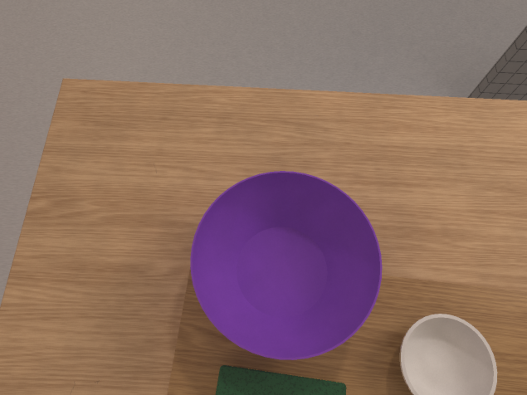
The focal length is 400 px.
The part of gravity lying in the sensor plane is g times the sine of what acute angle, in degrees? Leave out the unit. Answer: 23
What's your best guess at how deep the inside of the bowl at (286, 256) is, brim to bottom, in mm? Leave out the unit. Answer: 50
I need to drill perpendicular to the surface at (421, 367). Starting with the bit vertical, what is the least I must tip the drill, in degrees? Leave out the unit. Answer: 0
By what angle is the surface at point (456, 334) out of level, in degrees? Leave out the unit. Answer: 48
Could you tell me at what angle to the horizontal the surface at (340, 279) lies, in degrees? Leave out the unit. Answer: 46
